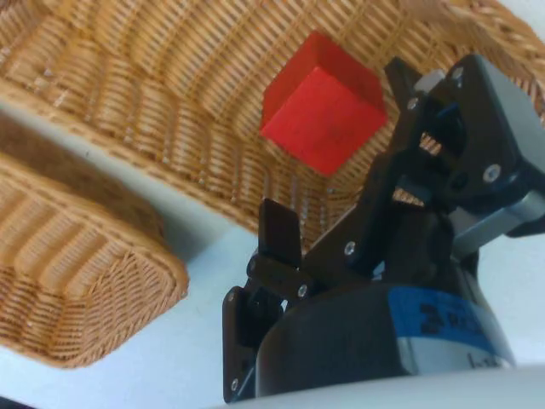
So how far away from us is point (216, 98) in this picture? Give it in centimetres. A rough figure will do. 33 centimetres.
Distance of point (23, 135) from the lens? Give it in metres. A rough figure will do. 0.36 metres.
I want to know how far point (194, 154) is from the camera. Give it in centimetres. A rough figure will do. 32 centimetres.
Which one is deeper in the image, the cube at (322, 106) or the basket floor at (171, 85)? The basket floor.
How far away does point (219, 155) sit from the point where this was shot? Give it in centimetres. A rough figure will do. 33 centimetres.
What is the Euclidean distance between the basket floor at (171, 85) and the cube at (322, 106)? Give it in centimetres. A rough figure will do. 11 centimetres.
